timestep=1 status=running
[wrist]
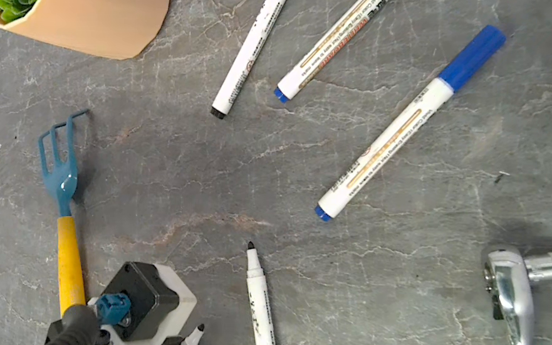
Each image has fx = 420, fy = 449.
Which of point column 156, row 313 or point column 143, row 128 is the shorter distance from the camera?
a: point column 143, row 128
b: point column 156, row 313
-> b
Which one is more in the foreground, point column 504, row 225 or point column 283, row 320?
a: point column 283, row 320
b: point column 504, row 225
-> b
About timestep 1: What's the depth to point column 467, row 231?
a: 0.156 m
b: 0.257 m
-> b
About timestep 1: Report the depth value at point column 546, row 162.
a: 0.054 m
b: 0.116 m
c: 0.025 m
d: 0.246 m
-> d
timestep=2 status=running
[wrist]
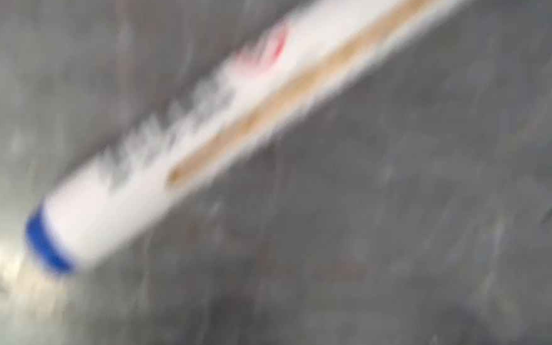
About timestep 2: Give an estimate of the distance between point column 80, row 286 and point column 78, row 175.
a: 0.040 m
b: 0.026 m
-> b
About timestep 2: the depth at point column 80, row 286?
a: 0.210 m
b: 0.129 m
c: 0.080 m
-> c
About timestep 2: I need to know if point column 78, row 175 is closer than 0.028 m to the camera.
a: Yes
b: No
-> b
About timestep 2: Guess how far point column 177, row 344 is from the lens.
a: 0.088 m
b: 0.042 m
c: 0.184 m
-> a
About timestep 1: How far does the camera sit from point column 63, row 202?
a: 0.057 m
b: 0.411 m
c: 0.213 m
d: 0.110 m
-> b
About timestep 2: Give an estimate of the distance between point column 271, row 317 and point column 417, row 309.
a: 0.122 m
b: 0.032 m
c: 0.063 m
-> b
